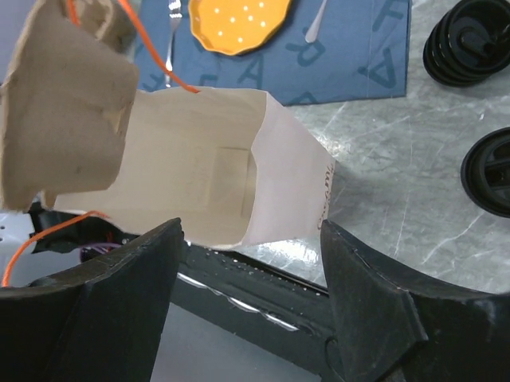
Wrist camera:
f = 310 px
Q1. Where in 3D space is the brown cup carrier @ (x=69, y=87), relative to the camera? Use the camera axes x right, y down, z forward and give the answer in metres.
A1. (-0.083, -0.045, 0.135)

